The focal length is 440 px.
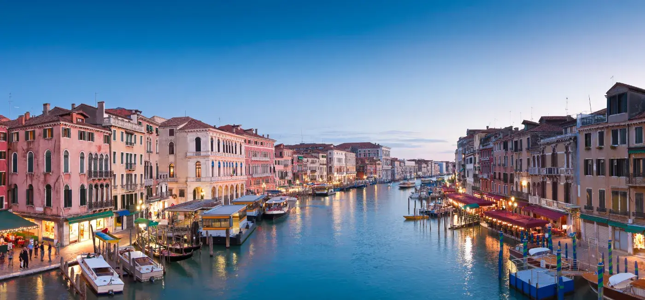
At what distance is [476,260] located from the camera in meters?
24.6

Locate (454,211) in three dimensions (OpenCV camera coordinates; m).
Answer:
(14.29, 6.68, 46.97)

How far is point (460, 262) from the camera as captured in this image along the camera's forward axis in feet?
80.2

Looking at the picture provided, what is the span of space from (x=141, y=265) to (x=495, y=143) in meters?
31.9

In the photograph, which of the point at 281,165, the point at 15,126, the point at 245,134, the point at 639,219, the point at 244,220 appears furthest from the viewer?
the point at 281,165

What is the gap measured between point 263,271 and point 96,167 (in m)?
12.6

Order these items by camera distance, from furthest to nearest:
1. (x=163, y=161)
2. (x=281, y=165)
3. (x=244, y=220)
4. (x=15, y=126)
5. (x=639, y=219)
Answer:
1. (x=281, y=165)
2. (x=163, y=161)
3. (x=244, y=220)
4. (x=15, y=126)
5. (x=639, y=219)

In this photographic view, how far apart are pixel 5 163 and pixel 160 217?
463 inches

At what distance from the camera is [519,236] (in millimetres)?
28234

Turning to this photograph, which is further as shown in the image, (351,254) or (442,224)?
(442,224)

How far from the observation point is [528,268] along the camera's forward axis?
66.8 feet

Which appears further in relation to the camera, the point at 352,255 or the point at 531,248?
the point at 352,255

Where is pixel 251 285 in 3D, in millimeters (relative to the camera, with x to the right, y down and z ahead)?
(-3286, 6326, 20234)

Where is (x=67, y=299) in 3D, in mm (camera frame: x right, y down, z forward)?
(-9928, 5849, 16984)

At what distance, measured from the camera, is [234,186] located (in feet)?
164

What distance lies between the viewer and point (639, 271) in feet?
58.1

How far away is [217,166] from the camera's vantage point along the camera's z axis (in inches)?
1780

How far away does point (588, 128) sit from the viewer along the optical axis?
2291 centimetres

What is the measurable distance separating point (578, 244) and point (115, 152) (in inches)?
1122

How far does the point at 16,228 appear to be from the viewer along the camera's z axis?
22.3m

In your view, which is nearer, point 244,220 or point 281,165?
point 244,220

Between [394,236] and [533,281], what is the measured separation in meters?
16.0

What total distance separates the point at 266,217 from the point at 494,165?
74.2ft
